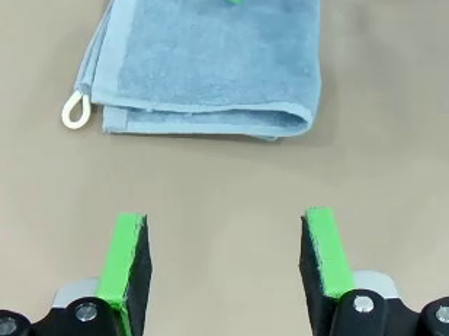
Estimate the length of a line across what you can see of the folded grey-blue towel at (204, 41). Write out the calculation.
True size ~ 19.7 cm
Edges: (94, 37), (319, 46)
Size in pixels = sqrt((319 - 94)**2 + (46 - 37)**2) = 225 px
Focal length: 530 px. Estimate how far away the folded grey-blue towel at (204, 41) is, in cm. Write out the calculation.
Distance from the camera = focal length * true size / size in pixels = 530 * 19.7 / 225 = 46.4 cm
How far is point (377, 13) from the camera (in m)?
0.498
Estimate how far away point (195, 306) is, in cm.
34.2
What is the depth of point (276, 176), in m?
0.398
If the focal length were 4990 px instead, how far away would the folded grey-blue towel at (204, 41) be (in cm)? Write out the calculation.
Distance from the camera = focal length * true size / size in pixels = 4990 * 19.7 / 225 = 436.9 cm
